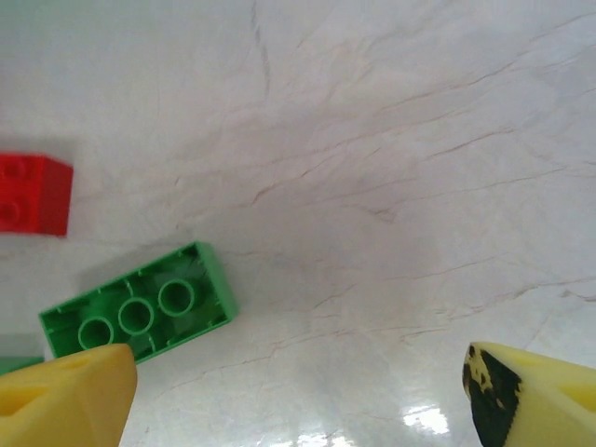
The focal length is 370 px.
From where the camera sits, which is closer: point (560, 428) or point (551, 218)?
point (560, 428)

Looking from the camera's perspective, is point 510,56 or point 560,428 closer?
point 560,428

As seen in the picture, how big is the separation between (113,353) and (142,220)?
3.23 inches

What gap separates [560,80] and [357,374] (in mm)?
152

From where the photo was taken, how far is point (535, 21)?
0.521ft

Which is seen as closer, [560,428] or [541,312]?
[560,428]

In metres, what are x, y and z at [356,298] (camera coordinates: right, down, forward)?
(0.026, 0.030, 0.150)

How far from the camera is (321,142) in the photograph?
15.7cm

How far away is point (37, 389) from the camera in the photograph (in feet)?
0.227

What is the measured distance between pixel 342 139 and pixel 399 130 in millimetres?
25

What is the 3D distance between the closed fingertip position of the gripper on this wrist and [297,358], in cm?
5.8

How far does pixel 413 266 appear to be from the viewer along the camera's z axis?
15.0cm

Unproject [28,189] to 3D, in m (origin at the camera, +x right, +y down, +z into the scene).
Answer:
(-0.101, -0.013, 0.138)

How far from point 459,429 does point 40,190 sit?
0.188 m

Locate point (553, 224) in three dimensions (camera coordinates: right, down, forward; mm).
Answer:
(108, 0, 150)

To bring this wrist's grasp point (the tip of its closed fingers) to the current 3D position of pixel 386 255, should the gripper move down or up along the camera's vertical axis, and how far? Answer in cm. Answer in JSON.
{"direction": "up", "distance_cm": 2.2}

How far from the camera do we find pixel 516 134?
154 millimetres

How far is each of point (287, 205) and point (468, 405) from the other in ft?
0.355

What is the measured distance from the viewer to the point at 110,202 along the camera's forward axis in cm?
15.7

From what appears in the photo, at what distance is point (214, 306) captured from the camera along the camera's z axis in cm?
14.8

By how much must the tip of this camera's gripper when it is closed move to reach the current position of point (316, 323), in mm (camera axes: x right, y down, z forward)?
(8, 5, 56)

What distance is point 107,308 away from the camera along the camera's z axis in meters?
0.144

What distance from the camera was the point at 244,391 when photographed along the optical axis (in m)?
0.147

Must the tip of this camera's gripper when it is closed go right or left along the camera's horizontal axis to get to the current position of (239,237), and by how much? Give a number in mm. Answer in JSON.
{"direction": "left", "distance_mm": 24}

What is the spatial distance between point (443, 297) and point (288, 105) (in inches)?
4.08
